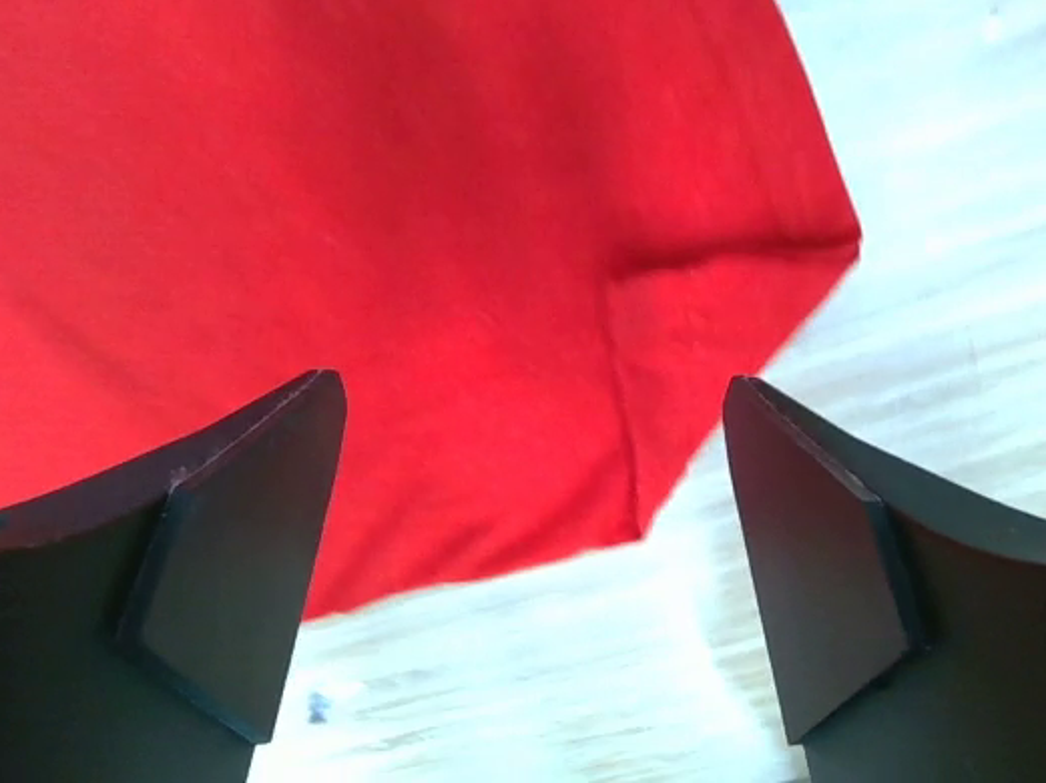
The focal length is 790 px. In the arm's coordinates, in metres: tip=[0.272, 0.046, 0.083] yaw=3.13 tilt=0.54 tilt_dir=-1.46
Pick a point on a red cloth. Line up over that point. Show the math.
Red cloth: at (426, 109)
Going straight down, the gripper lands at: (551, 279)
Offset right in the image ≈ -0.032 m
Offset up in the image ≈ 0.046 m
Image right, in the arm's axes = (cos(yaw), sin(yaw)) = (cos(3.13), sin(3.13)) = (-1.000, 0.012)
Image up, in the arm's axes = (-sin(yaw), cos(yaw)) = (-0.012, -1.000)
Move = offset right * image right + offset up * image up = -0.032 * (-1.000, 0.012) + 0.046 * (-0.012, -1.000) = (0.031, -0.046) m
Goal = tip + move = (0.272, 0.046) + (0.031, -0.046) = (0.303, 0.000) m
Length of the move = sqrt(0.031^2 + (-0.046)^2) = 0.055 m
Already lined up (within 0.02 m)? 0.055 >= 0.02, so no
